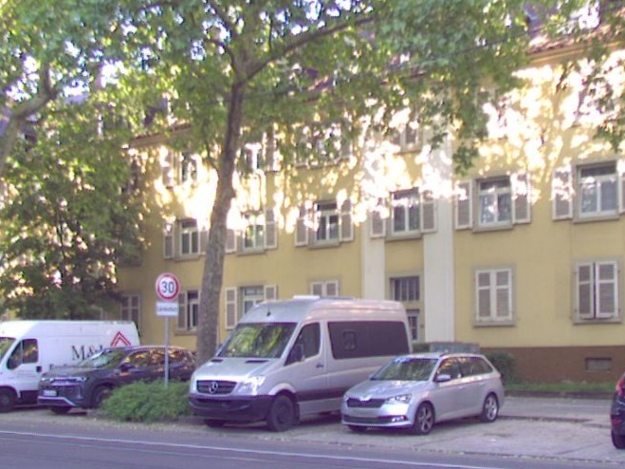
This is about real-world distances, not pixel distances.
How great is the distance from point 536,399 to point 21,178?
81.3 ft

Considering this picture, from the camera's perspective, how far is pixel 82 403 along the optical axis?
21996mm

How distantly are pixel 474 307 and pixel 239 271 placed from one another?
10238mm

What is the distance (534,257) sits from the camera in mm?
29388

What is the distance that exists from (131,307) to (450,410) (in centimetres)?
2491

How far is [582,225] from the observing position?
28.6 m

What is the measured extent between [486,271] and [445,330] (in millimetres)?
2346

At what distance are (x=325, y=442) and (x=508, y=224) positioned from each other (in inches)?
605

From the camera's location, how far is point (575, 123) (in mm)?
28980

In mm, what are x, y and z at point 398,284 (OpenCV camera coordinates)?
(2935, 1661, 32267)

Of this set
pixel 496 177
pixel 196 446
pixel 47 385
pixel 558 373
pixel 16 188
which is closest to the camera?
pixel 196 446

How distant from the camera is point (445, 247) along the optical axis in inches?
1228

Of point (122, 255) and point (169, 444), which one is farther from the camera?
point (122, 255)

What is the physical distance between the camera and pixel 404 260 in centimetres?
3216

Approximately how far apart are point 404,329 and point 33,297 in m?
19.9

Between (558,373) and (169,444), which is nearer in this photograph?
(169,444)

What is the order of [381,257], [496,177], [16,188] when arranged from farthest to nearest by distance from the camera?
1. [16,188]
2. [381,257]
3. [496,177]

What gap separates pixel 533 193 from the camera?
29592 mm

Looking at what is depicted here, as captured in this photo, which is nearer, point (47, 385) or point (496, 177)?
point (47, 385)

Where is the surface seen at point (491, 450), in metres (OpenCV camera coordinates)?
(2.86, 3.35, 14.93)

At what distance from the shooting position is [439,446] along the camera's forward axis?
15602 millimetres

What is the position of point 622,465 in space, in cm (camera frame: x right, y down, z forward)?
(427, 310, 1291)

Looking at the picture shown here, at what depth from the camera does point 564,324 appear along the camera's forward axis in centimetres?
2857
